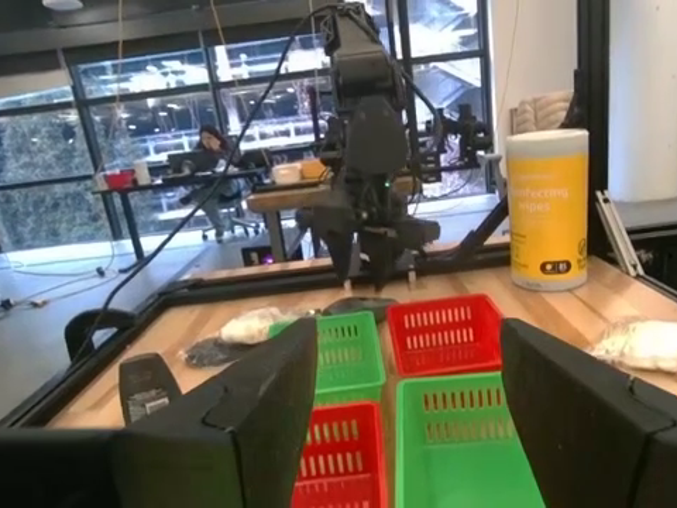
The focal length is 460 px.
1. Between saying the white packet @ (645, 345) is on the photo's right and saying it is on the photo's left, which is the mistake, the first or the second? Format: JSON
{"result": "the second"}
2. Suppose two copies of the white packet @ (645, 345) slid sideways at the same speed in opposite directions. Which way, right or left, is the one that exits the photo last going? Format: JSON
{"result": "left"}
